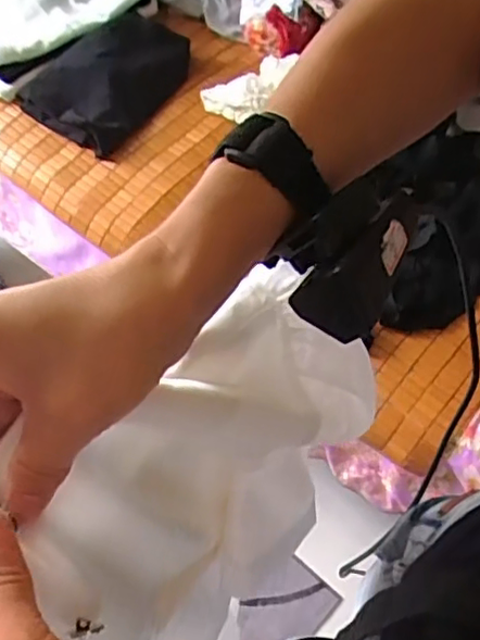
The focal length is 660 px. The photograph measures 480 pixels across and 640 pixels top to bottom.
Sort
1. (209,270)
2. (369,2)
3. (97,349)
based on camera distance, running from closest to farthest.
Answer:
(97,349)
(209,270)
(369,2)

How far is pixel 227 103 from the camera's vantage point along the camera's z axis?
1.285m

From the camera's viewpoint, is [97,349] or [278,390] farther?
[278,390]

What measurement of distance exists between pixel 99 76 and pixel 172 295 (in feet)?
3.903

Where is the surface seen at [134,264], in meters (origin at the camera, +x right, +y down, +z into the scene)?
(-0.036, -0.019, 0.232)

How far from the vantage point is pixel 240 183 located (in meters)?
0.251

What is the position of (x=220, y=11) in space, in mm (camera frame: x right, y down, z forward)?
(-37, -655, 1462)

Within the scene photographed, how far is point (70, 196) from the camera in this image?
1.244 meters

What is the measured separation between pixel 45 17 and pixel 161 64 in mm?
236

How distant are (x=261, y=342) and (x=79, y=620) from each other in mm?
163

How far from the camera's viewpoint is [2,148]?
4.267ft

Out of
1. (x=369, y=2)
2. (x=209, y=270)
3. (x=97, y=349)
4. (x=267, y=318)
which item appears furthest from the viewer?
(x=267, y=318)

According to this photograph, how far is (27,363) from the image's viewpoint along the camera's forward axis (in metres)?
0.216

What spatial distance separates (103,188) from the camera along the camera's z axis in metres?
1.244

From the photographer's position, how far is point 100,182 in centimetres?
124.9

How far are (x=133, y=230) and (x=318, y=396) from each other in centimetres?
89.0

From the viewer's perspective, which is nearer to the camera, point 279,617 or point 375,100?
point 375,100

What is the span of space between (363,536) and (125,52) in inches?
40.96

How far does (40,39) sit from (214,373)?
1.203 meters

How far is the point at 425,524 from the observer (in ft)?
1.478

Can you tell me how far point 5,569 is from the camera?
0.214m

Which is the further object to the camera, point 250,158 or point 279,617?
point 279,617

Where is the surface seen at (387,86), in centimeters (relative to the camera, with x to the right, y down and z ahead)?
(6.7, -10.5, 30.2)
